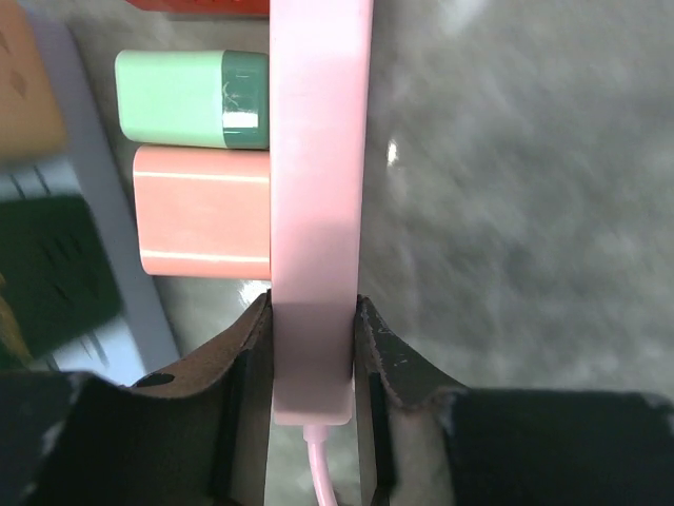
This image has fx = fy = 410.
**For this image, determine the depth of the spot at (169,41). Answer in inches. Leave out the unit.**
7

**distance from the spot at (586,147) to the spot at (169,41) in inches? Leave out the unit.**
6

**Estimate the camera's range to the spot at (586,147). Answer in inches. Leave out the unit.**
6

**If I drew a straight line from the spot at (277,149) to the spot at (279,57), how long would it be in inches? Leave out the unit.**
1

